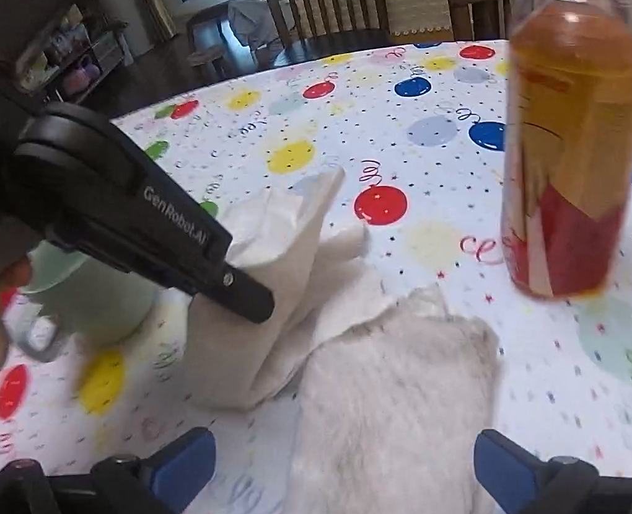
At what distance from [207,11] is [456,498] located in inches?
133.28

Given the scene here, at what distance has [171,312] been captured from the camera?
30.1cm

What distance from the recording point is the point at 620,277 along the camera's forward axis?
0.230m

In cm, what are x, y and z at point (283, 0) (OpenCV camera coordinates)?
(-14.6, -105.9, 168.7)

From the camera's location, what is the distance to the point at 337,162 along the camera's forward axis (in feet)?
1.240

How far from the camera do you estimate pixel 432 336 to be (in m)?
0.195

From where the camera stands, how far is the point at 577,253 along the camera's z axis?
20.5 centimetres

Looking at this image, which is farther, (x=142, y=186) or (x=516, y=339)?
(x=516, y=339)

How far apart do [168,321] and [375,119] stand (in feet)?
0.847

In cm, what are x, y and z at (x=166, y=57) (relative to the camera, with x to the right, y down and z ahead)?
(-133.2, -181.2, 373.1)

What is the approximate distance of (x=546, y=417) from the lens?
18.7 centimetres

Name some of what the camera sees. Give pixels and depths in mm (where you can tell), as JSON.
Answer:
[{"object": "tea bottle", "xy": [574, 153], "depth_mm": 169}, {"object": "grey furry cloth", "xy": [395, 401]}]

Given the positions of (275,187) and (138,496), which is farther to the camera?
(275,187)

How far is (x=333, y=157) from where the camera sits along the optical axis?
0.386 meters

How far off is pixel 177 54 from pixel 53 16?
412.0cm

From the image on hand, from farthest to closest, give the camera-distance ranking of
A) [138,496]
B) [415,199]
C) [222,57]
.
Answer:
[222,57], [415,199], [138,496]

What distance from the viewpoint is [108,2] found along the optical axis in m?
3.717

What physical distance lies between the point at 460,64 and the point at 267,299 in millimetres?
406
